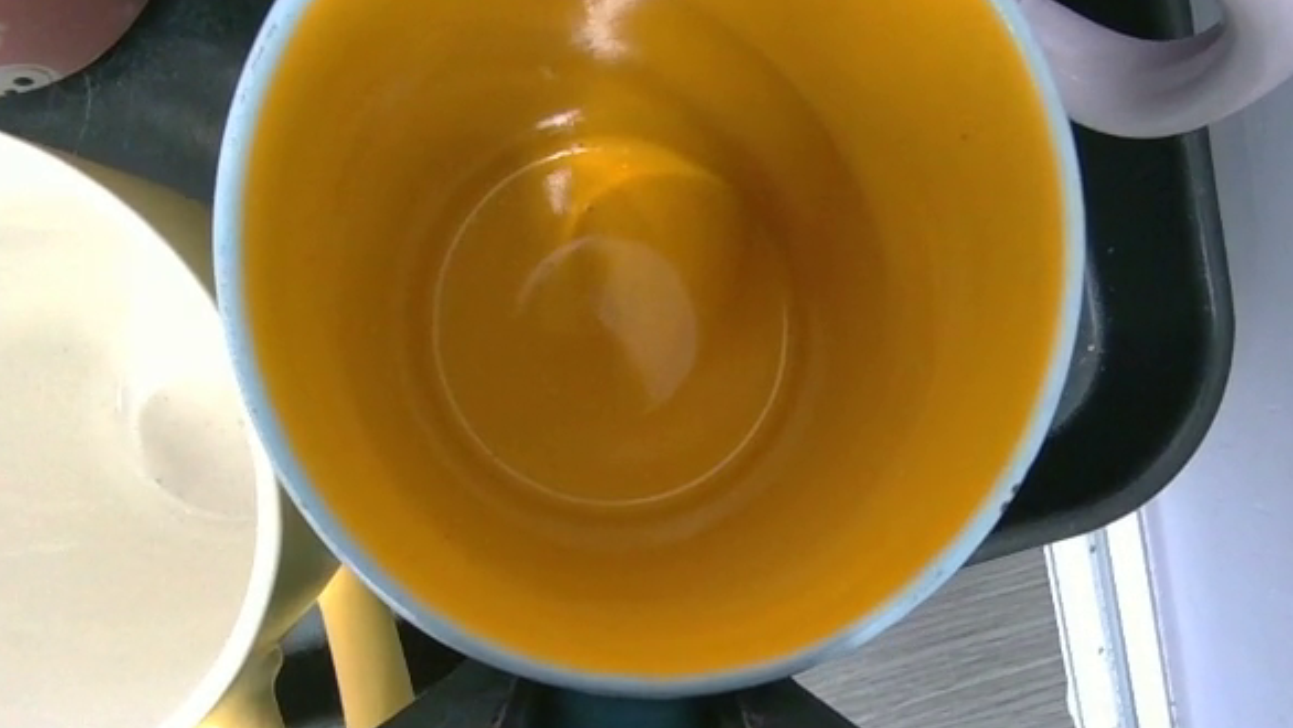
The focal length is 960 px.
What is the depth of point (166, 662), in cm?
12.9
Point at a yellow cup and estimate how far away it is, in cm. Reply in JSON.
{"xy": [649, 215], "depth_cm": 13.5}
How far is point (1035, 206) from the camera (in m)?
0.091
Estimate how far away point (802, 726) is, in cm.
9.3
